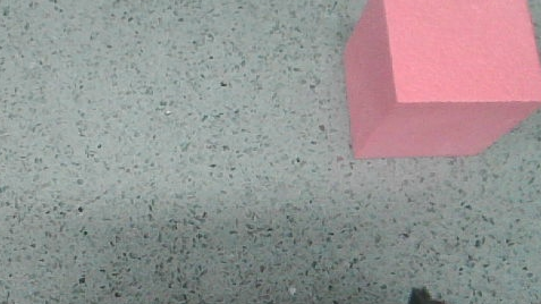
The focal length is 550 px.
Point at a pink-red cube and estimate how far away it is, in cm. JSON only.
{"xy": [444, 59], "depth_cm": 21.9}
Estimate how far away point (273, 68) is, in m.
0.279
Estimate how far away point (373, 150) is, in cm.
25.7
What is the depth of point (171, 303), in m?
0.246
